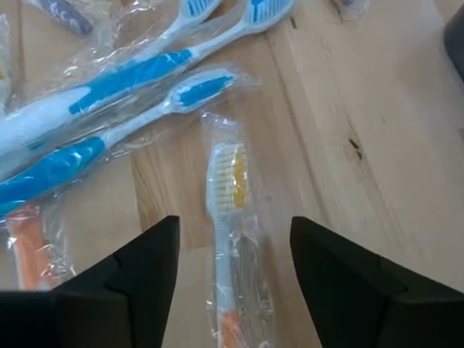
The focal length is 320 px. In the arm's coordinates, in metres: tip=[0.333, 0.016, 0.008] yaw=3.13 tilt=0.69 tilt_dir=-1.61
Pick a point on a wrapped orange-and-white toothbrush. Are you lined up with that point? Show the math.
Wrapped orange-and-white toothbrush: at (227, 222)
Going straight down, the gripper lands at: (229, 237)
Gap right in the picture ≈ -0.001 m
Gap up in the picture ≈ 0.006 m
Picture right, in the arm's axes = (cos(yaw), sin(yaw)) = (cos(3.13), sin(3.13)) = (-1.000, 0.012)
Picture up, in the arm's axes = (-sin(yaw), cos(yaw)) = (-0.012, -1.000)
Move = gap right · picture right + gap up · picture up = -0.001 · (-1.000, 0.012) + 0.006 · (-0.012, -1.000) = (0.001, -0.006) m
Target = tip + move = (0.333, 0.016) + (0.001, -0.006) = (0.334, 0.010) m
Distance to move = √(0.001² + (-0.006)²) = 0.006 m
Lined up (within 0.02 m)? 0.006 < 0.02, so yes
